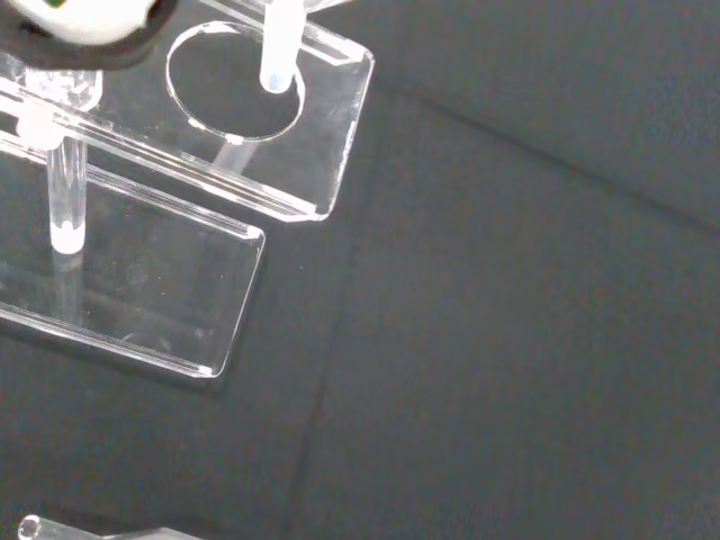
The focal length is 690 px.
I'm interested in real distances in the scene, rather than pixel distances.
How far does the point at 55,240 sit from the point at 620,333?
0.380 metres

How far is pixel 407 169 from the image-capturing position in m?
0.485

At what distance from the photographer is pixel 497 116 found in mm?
538

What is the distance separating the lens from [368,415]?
0.405 m

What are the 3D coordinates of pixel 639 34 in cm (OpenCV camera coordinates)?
(25.8, -22.2, 64.9)

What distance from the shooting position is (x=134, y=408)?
0.359m

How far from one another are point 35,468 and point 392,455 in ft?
0.615

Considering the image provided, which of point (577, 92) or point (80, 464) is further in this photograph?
point (577, 92)

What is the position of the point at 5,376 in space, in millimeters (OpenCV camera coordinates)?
(-176, 52, 342)

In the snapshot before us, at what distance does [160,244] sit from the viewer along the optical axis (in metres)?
0.395

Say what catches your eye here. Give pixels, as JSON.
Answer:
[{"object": "funnel stem", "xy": [276, 63]}]

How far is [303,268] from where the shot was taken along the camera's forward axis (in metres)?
0.425

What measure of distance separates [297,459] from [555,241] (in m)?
0.256

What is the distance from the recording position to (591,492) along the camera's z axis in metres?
0.444

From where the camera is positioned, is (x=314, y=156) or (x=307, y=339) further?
(x=307, y=339)

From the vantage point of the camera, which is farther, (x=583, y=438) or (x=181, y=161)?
(x=583, y=438)

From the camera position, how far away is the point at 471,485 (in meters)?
0.414

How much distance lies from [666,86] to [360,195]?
349mm
